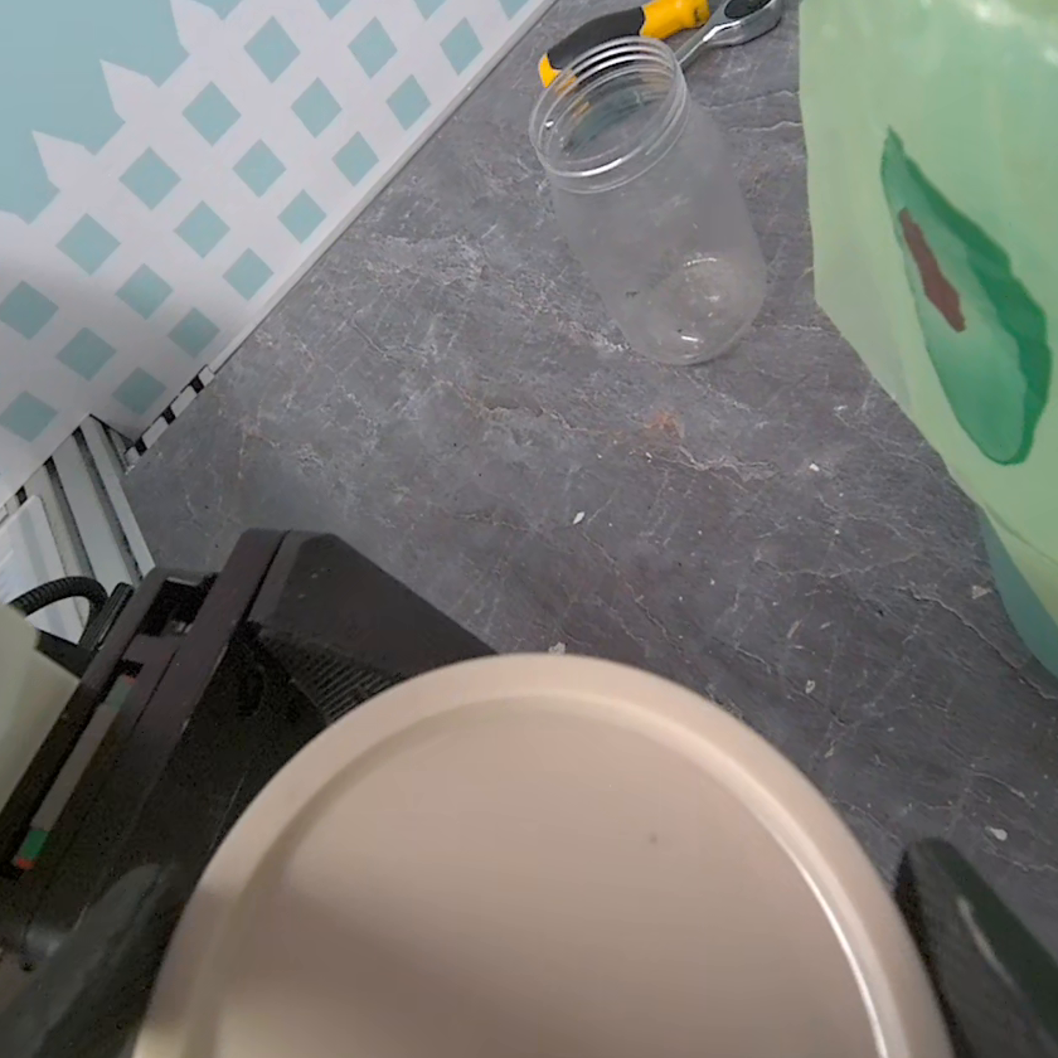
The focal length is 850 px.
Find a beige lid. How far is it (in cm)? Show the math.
Pixel: (542, 979)
Opposite edges: (171, 945), (911, 945)
Apparent span = 911 − 171 = 740 px
Physical span ≈ 6.9 cm
Depth = focal length × physical span / apparent span = 850 × 6.9 / 740 = 7.9 cm
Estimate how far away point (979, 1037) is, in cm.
6.9
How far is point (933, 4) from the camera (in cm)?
9.1
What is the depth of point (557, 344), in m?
0.46
